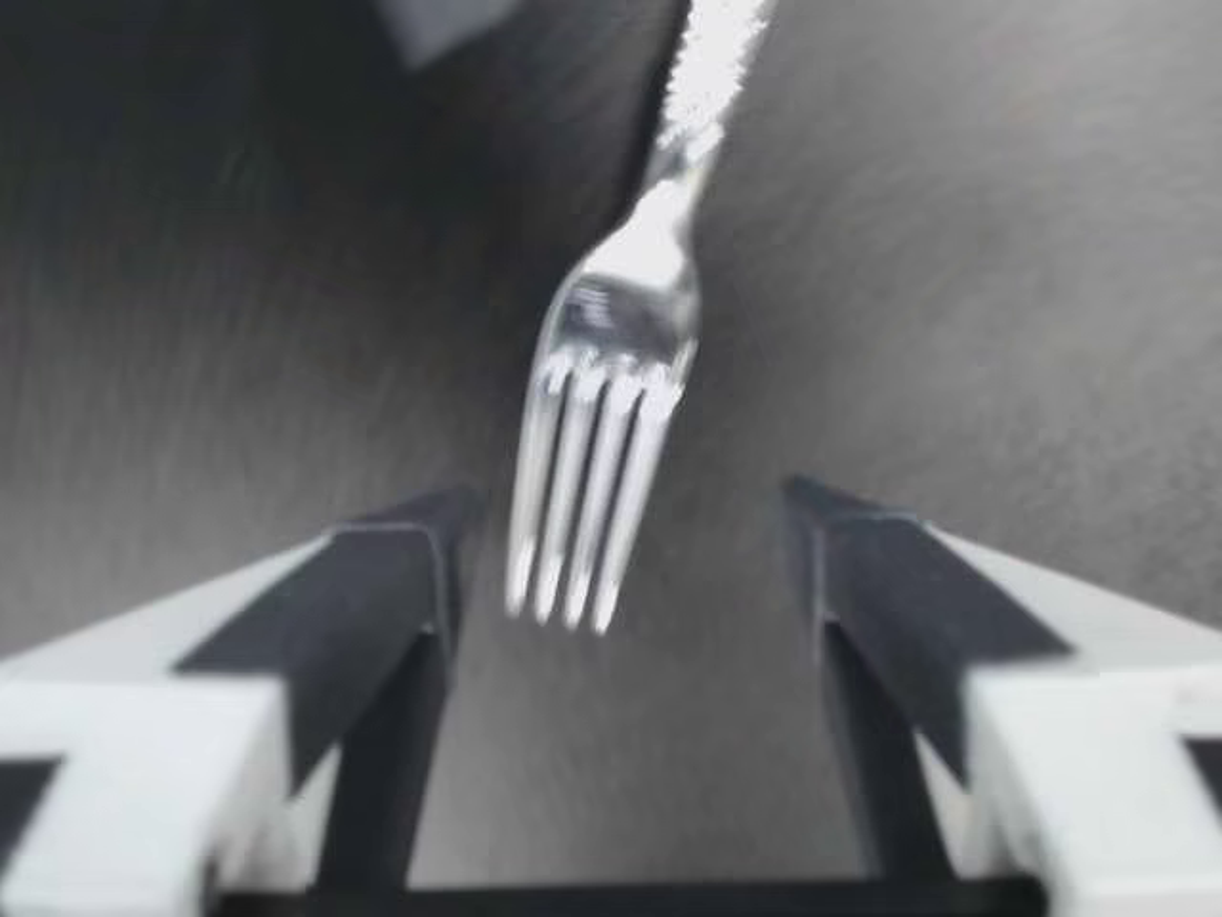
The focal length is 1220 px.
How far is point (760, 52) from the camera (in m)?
0.199
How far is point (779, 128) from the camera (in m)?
0.205
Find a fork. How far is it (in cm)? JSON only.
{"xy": [617, 342], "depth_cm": 21.5}
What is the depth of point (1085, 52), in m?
0.204
